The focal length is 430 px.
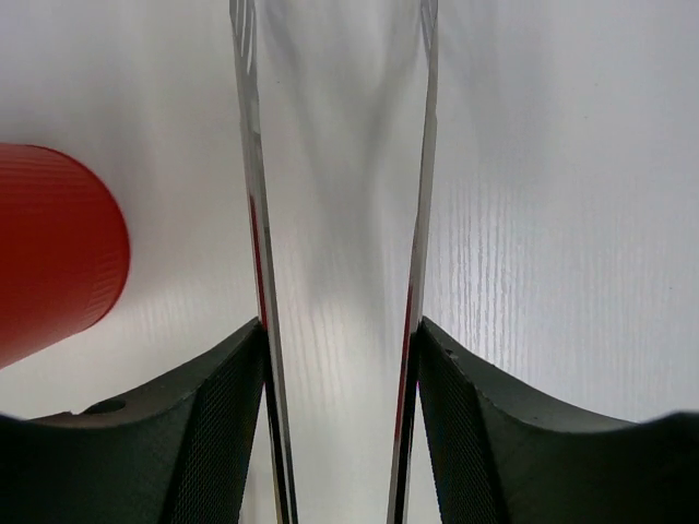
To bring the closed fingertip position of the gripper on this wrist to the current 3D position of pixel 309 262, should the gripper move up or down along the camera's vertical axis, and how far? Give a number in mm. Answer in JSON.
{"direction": "up", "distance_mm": 22}

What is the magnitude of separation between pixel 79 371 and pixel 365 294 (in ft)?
0.557

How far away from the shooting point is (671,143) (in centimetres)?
20.3

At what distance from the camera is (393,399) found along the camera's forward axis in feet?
0.762

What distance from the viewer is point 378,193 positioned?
0.705 ft

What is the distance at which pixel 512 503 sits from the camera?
65 millimetres

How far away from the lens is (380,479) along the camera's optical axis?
9.49 inches

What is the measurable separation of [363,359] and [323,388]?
0.027 meters

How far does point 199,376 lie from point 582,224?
19.5 cm

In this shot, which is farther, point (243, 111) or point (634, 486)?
point (243, 111)

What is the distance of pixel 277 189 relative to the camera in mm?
217

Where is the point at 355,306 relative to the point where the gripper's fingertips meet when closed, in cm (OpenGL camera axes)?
(0.7, -0.1, -7.6)

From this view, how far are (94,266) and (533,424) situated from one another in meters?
0.202

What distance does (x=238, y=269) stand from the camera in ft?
0.740

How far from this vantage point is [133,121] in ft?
0.709

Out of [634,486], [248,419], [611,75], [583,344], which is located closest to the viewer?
[634,486]

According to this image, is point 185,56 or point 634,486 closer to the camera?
point 634,486

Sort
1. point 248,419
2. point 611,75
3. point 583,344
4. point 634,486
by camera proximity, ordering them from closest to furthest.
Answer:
point 634,486 → point 248,419 → point 611,75 → point 583,344

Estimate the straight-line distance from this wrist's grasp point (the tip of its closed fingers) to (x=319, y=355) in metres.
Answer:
0.087

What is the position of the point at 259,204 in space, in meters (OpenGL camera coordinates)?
(-0.046, 0.031, -0.219)

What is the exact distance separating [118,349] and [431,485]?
0.192 metres

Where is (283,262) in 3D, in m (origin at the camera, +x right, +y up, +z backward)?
(-0.034, 0.002, -0.223)

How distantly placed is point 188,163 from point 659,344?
26.0 cm

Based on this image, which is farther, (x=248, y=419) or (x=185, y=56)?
(x=185, y=56)

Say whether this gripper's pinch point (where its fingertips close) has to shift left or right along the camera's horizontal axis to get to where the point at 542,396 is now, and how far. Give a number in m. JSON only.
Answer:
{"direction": "right", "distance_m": 0.042}

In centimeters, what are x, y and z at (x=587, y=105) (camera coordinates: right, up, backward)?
(11.3, 7.7, -20.2)

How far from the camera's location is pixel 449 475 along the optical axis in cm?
10.1
